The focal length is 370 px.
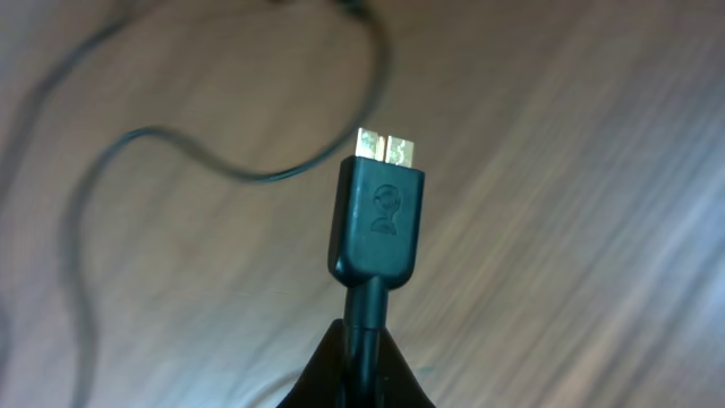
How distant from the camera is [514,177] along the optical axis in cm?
24.9

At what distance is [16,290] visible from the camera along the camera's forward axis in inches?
14.23

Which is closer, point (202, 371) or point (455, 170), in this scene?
point (455, 170)

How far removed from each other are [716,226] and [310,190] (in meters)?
0.26

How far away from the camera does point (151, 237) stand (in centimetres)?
32.6

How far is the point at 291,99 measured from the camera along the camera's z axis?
0.31m

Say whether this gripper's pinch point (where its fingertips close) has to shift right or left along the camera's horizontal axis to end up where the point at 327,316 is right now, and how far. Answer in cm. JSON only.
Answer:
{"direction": "left", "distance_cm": 2.2}

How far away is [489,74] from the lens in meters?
0.27

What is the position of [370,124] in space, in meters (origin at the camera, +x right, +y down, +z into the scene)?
(0.010, -0.061, 0.285)

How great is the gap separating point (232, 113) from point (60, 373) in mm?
283

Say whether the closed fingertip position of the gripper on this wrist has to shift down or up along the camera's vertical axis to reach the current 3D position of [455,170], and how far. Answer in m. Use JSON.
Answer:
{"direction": "up", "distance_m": 0.058}

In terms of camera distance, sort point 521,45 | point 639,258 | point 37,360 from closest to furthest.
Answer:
point 639,258
point 521,45
point 37,360

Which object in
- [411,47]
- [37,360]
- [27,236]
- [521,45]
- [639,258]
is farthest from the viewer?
[27,236]

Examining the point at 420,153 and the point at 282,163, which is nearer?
the point at 420,153

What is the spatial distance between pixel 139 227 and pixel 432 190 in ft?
0.86

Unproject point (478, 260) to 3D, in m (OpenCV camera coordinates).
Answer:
(0.081, 0.038, 0.247)

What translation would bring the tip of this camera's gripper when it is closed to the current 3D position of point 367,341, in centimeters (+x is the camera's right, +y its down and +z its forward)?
(0.2, -0.7, -2.1)

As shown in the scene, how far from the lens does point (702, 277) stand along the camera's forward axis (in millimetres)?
212

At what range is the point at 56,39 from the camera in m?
0.41

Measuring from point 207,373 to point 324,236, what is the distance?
0.14m

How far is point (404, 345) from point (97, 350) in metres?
0.28

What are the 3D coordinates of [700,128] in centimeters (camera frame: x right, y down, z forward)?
(21.1, -4.6, 22.4)

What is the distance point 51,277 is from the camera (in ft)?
1.16

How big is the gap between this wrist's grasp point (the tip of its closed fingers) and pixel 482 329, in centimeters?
17.3

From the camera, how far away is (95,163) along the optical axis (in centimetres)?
35.9

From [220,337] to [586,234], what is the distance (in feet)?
0.91

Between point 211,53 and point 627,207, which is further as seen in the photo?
point 211,53
